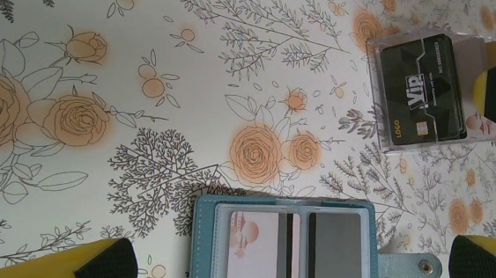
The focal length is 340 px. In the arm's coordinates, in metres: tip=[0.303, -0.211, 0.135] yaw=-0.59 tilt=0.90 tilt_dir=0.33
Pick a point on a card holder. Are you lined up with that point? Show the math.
Card holder: at (285, 268)
Spot straight below the gripper: (157, 231)
Gap right in the image ≈ 0.078 m
Gap up in the image ≈ -0.026 m
Image right, in the arm's axes = (cos(yaw), sin(yaw)) = (cos(-0.59), sin(-0.59)) = (0.831, -0.556)
Image up, in the arm's axes = (-sin(yaw), cos(yaw)) = (0.556, 0.831)
Move = gap right * image right + gap up * image up = 0.078 * (0.831, -0.556) + (-0.026) * (0.556, 0.831) = (0.050, -0.065) m
New position = tip + move = (0.303, -0.211) + (0.050, -0.065) = (0.353, -0.276) m
Length of the move = sqrt(0.050^2 + (-0.065)^2) = 0.082 m
Lined up (within 0.02 m)? 0.082 >= 0.02, so no
